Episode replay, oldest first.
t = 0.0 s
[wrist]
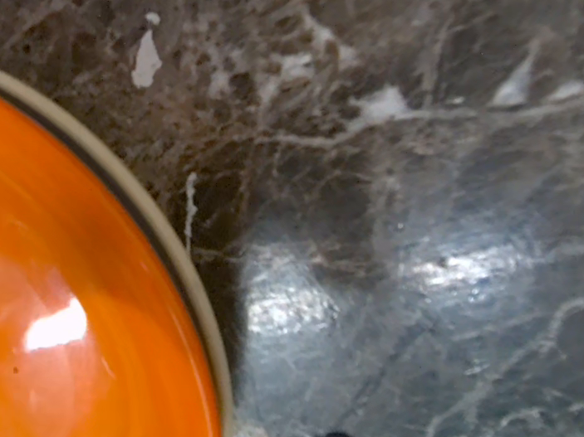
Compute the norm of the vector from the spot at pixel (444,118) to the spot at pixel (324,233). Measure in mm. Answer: 32 mm
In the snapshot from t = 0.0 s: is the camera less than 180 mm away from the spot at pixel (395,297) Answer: Yes
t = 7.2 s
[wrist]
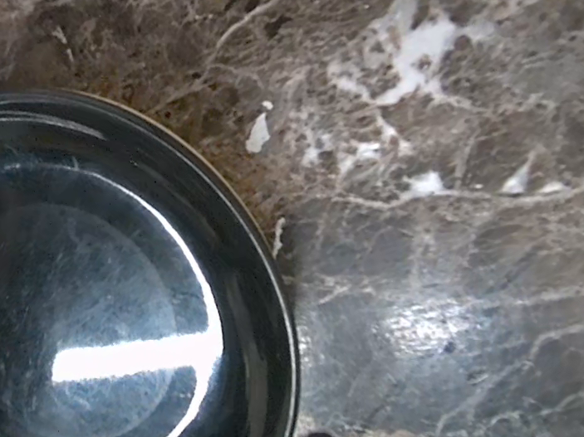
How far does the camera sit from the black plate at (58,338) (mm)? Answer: 171 mm
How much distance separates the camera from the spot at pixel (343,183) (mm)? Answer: 171 mm
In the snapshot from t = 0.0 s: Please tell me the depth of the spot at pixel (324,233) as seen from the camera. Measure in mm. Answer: 126 mm
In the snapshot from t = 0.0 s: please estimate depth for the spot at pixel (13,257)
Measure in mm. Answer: 108 mm
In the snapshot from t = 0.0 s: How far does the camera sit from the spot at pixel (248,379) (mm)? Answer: 140 mm
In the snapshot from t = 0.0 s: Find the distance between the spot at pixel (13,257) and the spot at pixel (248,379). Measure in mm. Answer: 62 mm
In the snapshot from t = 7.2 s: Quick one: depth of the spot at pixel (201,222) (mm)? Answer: 150 mm
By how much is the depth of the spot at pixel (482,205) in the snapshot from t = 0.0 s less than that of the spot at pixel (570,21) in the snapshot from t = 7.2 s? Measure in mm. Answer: 36 mm
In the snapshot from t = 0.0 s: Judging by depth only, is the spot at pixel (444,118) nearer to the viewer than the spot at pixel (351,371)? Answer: Yes
